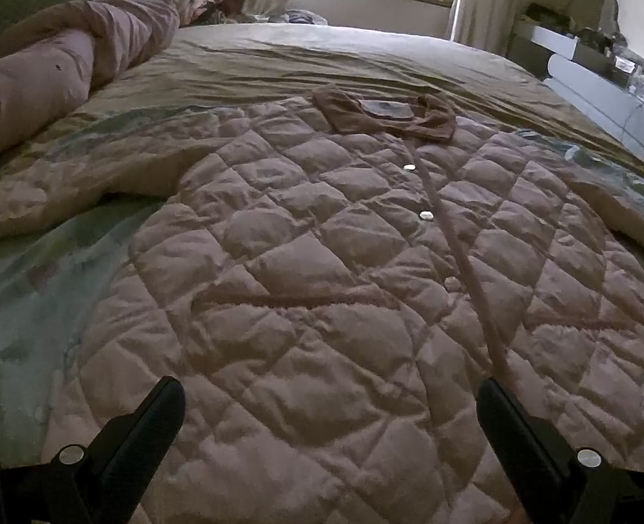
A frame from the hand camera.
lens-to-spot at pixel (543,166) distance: 43.8 centimetres
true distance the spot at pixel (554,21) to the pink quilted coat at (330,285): 312.1 centimetres
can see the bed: Yes
